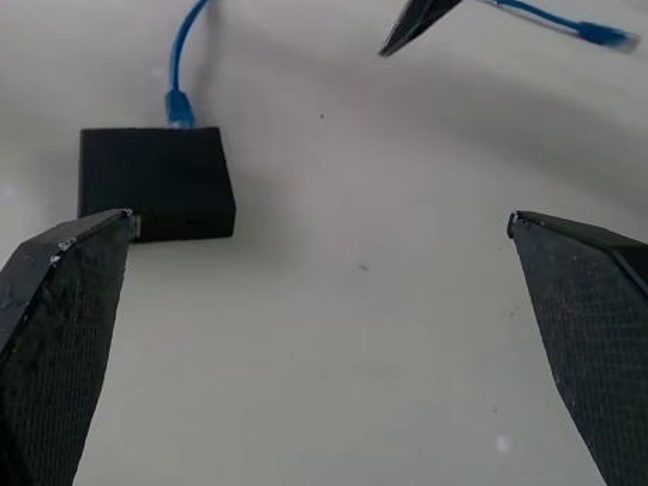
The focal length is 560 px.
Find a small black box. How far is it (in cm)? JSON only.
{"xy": [165, 174], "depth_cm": 20.5}
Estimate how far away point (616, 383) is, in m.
0.072
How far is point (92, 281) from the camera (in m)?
0.083
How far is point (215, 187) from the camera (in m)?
0.205
